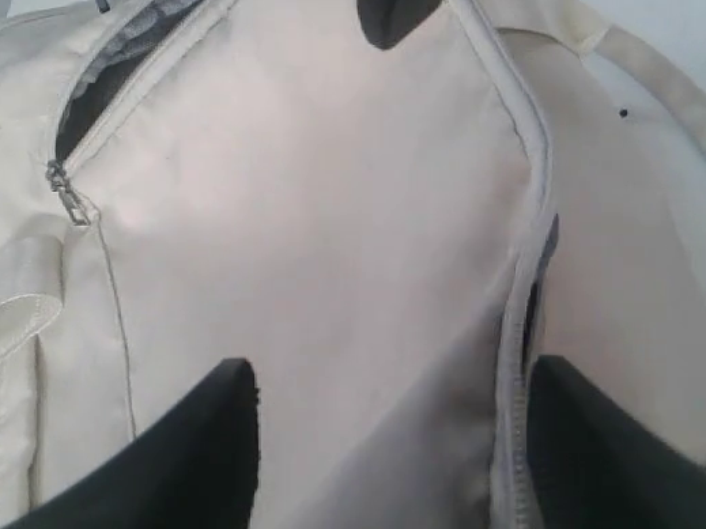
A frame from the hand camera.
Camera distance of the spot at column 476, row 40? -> 243 millimeters.
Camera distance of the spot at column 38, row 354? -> 354 millimeters.
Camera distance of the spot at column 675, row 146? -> 322 millimeters.
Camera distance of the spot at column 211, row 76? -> 300 millimeters.
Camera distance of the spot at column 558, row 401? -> 99 millimeters.
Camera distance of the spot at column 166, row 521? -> 77 millimeters.
